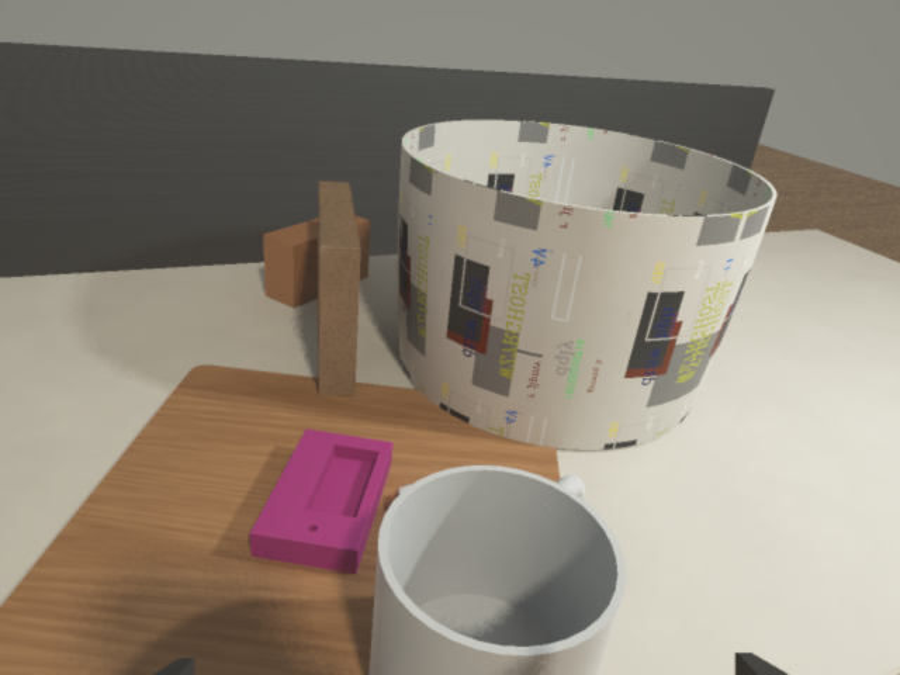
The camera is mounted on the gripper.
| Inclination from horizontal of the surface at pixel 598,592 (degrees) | 90 |
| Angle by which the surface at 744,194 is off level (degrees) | 90 |
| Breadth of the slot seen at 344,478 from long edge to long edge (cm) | 3 |
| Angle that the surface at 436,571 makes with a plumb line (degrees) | 0 |
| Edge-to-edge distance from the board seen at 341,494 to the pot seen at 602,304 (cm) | 6 |
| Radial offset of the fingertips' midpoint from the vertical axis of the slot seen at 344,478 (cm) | 20 |
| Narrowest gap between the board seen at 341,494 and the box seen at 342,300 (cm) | 6 |
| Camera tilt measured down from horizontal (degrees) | 28 |
